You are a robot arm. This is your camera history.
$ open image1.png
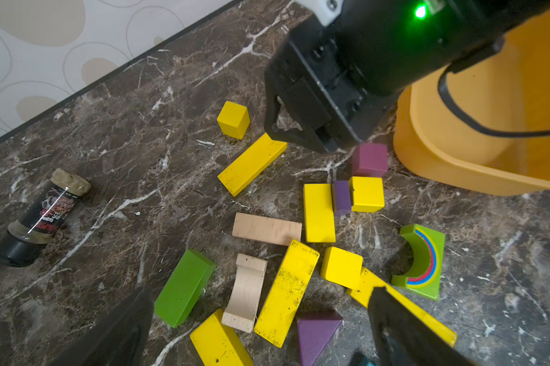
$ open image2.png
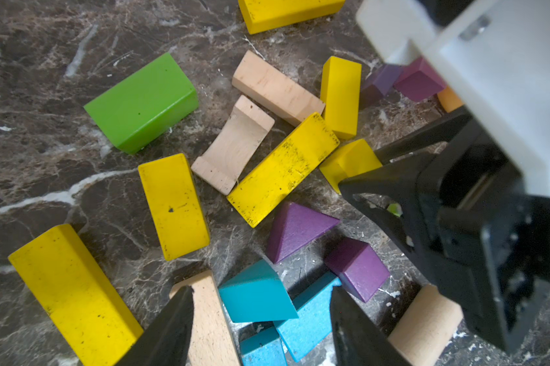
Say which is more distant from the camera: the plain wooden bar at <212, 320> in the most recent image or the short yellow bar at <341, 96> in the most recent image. short yellow bar
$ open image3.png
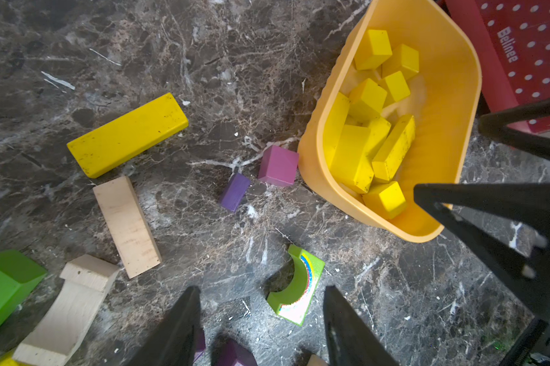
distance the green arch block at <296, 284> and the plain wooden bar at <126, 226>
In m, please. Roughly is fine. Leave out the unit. 0.16
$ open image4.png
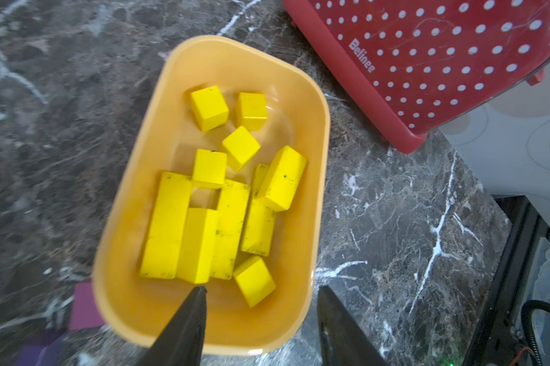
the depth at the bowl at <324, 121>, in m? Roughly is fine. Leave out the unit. 0.23
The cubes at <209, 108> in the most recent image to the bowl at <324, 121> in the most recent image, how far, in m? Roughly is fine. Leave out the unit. 0.12
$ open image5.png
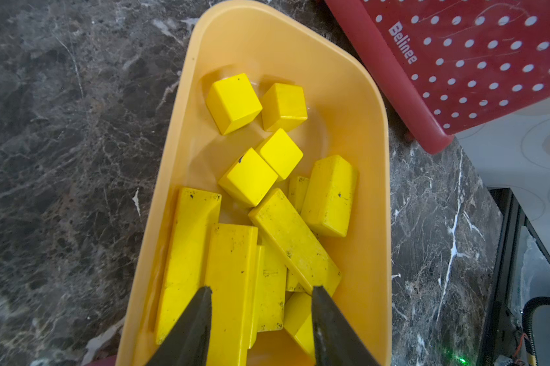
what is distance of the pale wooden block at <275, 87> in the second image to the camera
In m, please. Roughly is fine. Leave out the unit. 0.17
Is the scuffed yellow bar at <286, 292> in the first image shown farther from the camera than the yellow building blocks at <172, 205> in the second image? yes
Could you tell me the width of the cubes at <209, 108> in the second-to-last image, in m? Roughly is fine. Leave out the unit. 0.03
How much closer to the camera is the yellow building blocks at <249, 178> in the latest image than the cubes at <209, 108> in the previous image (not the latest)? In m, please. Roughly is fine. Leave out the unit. 0.07
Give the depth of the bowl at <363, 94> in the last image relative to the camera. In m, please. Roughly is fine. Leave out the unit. 0.19
